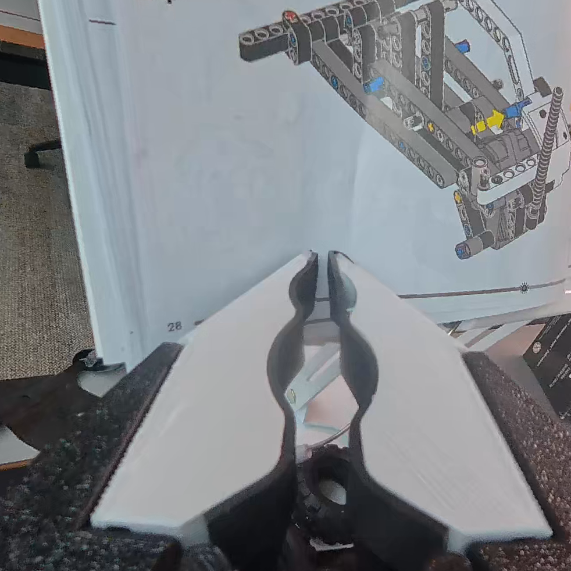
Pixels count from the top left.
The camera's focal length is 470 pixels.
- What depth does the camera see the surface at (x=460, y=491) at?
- 0.065 m.
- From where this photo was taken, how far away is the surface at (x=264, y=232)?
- 0.140 m.
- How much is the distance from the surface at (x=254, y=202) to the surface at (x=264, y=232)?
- 0.009 m.
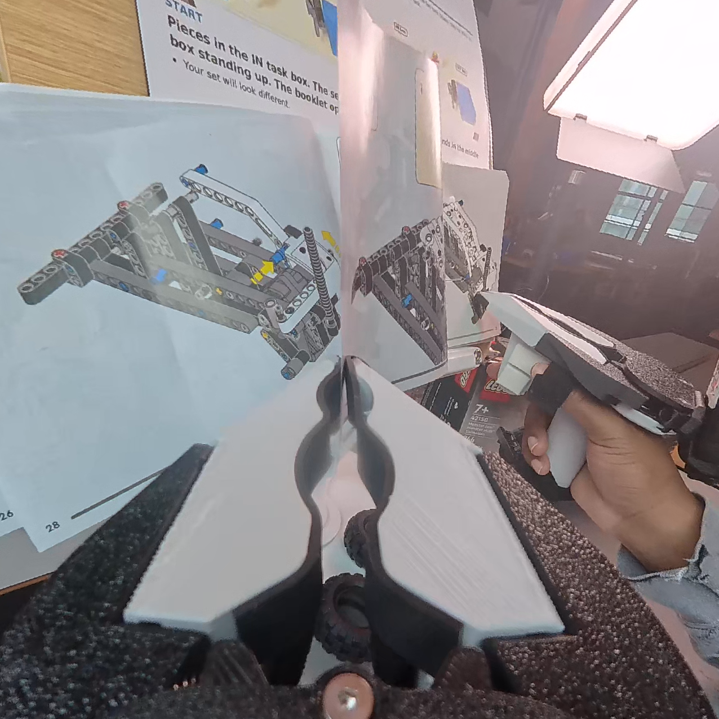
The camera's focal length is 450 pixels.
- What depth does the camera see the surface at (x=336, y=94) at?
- 0.264 m.
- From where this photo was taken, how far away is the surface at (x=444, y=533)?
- 0.075 m.
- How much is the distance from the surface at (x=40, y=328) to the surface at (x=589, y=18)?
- 3.346 m.
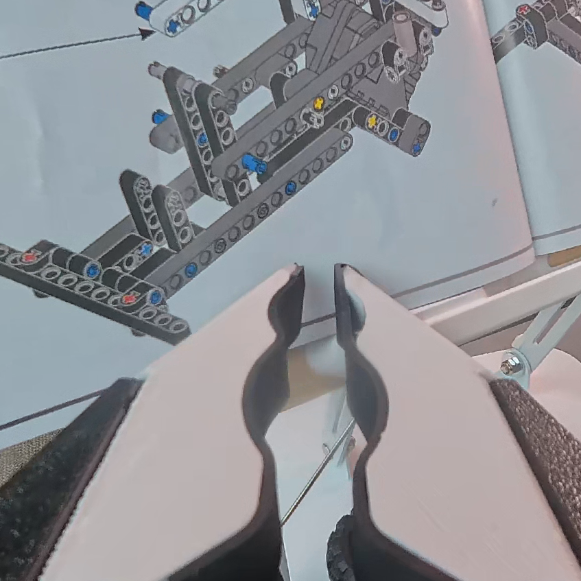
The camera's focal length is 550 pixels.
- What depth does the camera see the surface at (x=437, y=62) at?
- 0.167 m.
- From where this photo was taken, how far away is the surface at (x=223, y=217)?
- 0.151 m.
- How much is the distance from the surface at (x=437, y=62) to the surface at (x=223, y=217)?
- 0.080 m.
